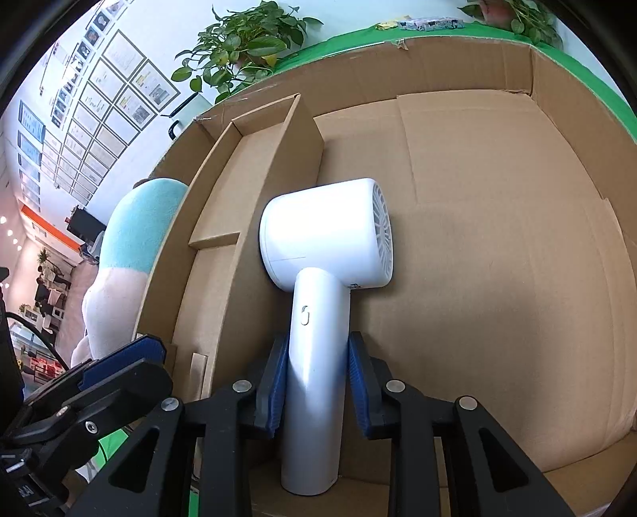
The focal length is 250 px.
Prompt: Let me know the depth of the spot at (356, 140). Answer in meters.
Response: Close to 0.196 meters.

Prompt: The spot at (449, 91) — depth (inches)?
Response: The depth is 6.6 inches.

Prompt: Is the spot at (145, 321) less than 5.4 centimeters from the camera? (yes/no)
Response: No

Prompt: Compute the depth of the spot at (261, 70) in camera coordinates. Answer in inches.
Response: Somewhere near 21.2 inches.

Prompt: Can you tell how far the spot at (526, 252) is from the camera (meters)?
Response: Estimated at 0.098 meters.

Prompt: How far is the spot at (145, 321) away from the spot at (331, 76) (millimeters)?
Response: Approximately 264 millimeters.

